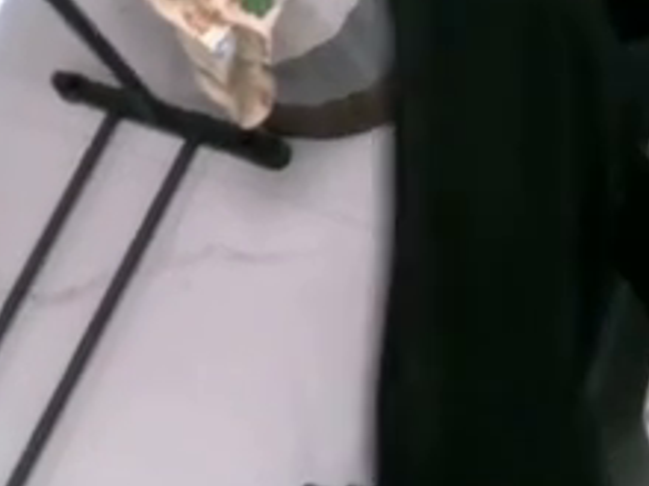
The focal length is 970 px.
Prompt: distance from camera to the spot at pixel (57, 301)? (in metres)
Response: 1.286 metres or so.

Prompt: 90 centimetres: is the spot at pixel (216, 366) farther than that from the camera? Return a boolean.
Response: true

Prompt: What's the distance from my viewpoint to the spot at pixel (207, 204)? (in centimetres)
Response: Depth: 129.0 centimetres.

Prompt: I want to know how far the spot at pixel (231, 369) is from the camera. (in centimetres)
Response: About 119.3 centimetres from the camera.

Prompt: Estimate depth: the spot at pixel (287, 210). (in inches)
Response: Somewhere near 49.6 inches.

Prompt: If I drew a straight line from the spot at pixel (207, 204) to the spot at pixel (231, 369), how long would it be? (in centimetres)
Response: They're about 23.4 centimetres apart.

